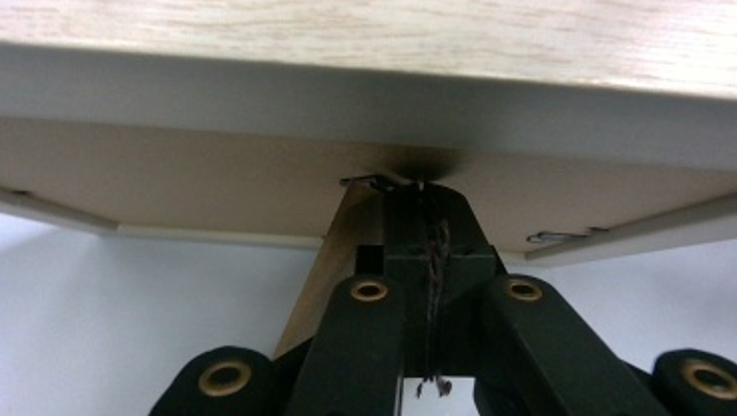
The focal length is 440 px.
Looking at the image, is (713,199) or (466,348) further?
(713,199)

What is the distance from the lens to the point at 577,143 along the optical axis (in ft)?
0.204

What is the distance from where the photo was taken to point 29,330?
21.1 cm

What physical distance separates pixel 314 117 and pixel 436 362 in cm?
5.1

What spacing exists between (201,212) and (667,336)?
24.2 cm

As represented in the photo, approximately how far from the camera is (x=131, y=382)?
19.8 centimetres

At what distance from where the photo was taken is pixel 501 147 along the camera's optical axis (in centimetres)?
6.6

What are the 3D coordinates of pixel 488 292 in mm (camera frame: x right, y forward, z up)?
(20, 72, -14)

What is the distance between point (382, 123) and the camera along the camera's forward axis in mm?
62

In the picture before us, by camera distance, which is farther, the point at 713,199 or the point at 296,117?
the point at 713,199

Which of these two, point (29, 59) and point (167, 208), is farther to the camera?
point (167, 208)

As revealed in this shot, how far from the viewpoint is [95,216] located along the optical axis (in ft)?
0.732

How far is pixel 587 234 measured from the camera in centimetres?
18.8

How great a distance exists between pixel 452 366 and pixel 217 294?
0.170 meters

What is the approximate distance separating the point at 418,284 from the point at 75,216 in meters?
0.201

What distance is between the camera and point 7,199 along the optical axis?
176mm

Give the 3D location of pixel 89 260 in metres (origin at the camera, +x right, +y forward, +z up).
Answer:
(-0.148, 0.233, -0.028)
